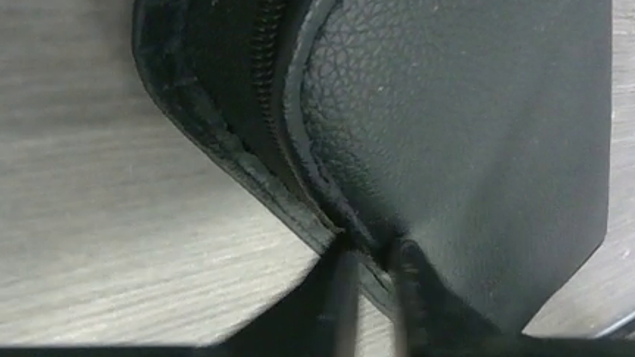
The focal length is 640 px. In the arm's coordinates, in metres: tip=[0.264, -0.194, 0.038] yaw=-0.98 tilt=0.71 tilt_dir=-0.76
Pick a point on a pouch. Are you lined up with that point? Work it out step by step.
Pouch: at (372, 15)
Where the gripper would land if lowered vertically: (303, 181)
Gap right in the picture ≈ 0.002 m
Gap up in the picture ≈ 0.058 m
Picture right, in the arm's axes = (cos(yaw), sin(yaw)) = (cos(-0.98), sin(-0.98)) = (0.557, -0.830)
Picture up, in the arm's axes = (-sin(yaw), cos(yaw)) = (0.830, 0.557)
Move = gap right × picture right + gap up × picture up = 0.002 × (0.557, -0.830) + 0.058 × (0.830, 0.557) = (0.049, 0.031) m
New position = tip + move = (0.264, -0.194) + (0.049, 0.031) = (0.313, -0.163) m
Length of the move = √(0.049² + 0.031²) = 0.058 m
Lined up (within 0.02 m)? 0.058 ≥ 0.02, so no
